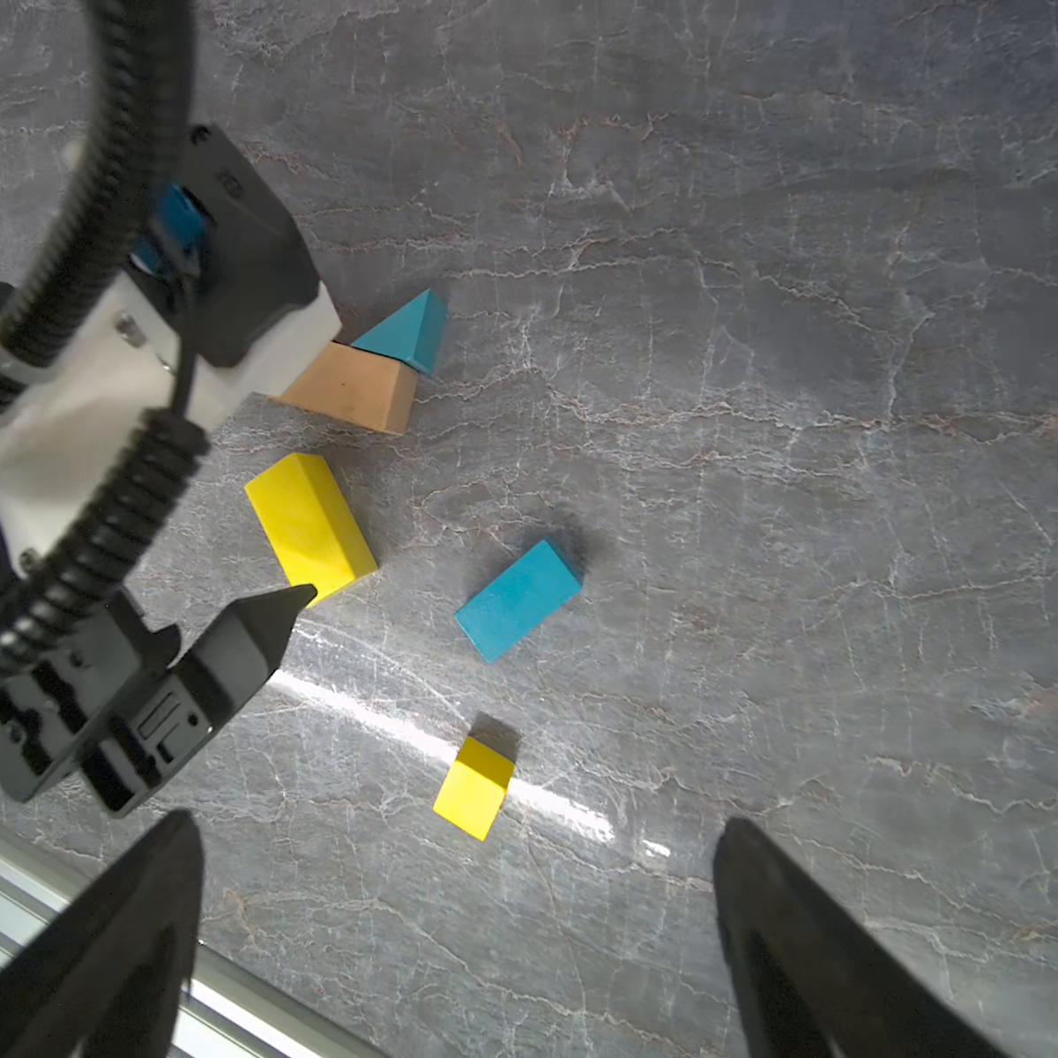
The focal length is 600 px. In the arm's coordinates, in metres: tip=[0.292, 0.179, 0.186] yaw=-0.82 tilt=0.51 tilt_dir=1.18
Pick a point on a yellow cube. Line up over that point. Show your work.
Yellow cube: pixel (473, 789)
Spot straight below the gripper: (542, 632)
Gap right in the picture ~ -0.028 m
Gap up in the picture ~ -0.060 m
Picture right, in the arm's axes = (cos(yaw), sin(yaw)) = (cos(-0.82), sin(-0.82)) = (0.682, -0.731)
Picture up, in the arm's axes = (-sin(yaw), cos(yaw)) = (0.731, 0.682)
Move = gap right * picture right + gap up * picture up = -0.028 * (0.682, -0.731) + (-0.060) * (0.731, 0.682) = (-0.063, -0.020) m
Target = tip + move = (0.292, 0.179) + (-0.063, -0.020) = (0.229, 0.159) m
Distance to move = sqrt((-0.063)**2 + (-0.020)**2) = 0.066 m
Already lined up (within 0.02 m)? 0.066 >= 0.02, so no
